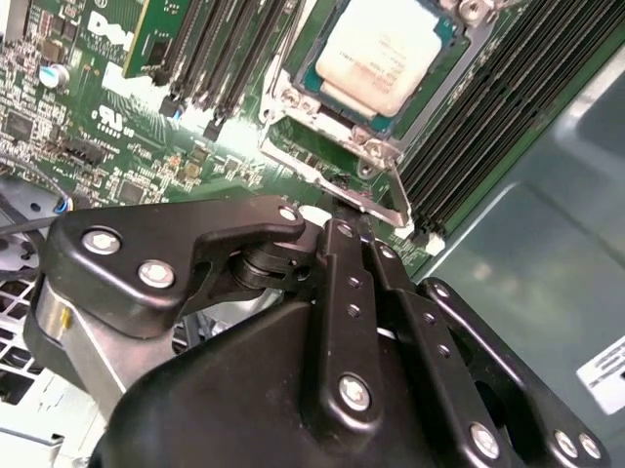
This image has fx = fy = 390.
lens-to-cpu at (380, 47) distance = 0.161 metres
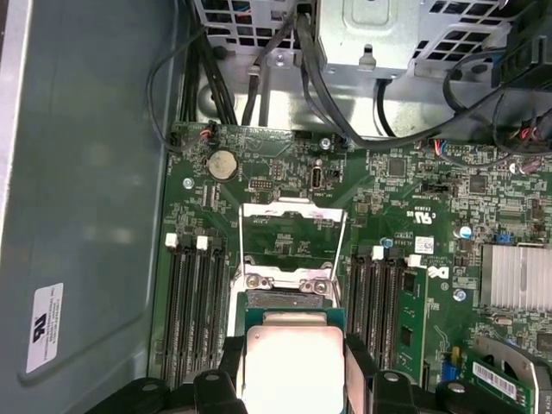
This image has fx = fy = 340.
lens-to-cpu cover at (293, 227) distance = 0.239 metres
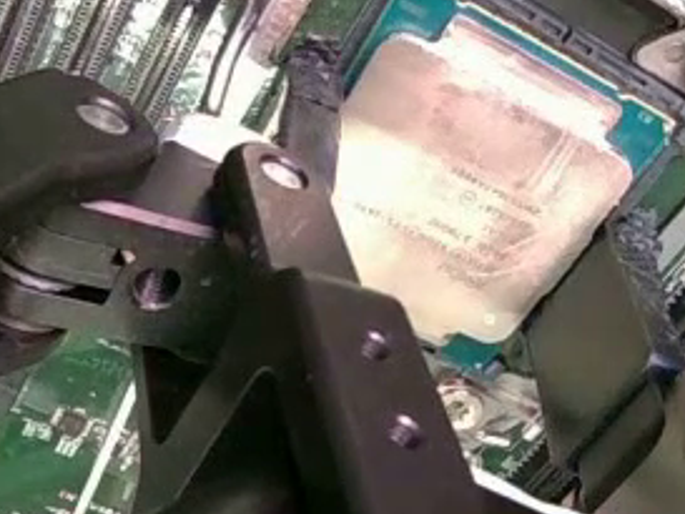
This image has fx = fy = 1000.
lens-to-cpu at (513, 149) distance = 0.141 metres
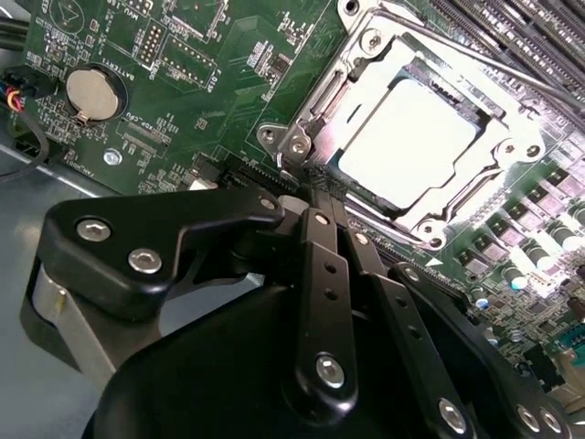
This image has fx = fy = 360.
lens-to-silvery cpu cover at (512, 133) distance = 0.143 metres
